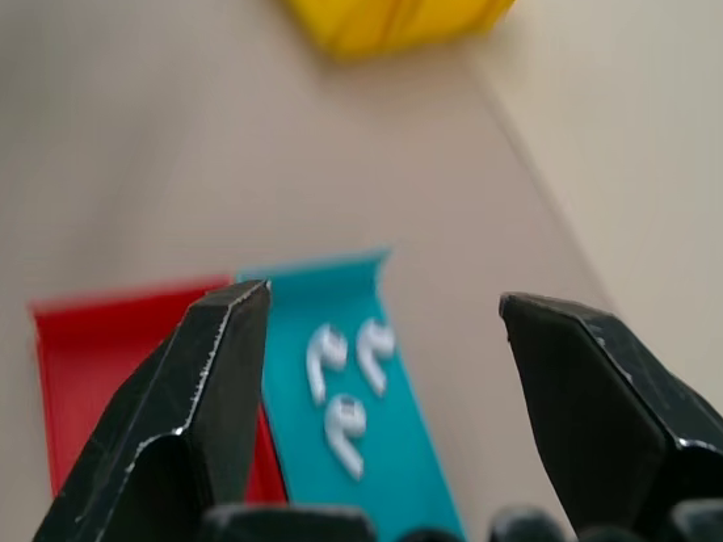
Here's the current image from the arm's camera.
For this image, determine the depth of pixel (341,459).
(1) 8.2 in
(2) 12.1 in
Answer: (1)
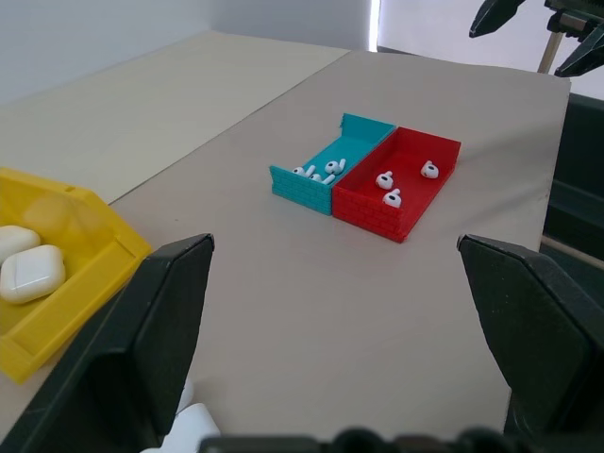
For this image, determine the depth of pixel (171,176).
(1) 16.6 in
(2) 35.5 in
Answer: (1)
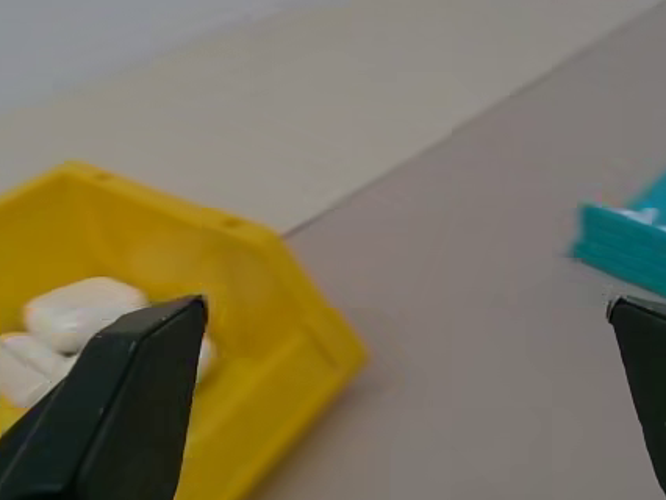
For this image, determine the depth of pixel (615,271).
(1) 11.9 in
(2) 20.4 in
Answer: (1)
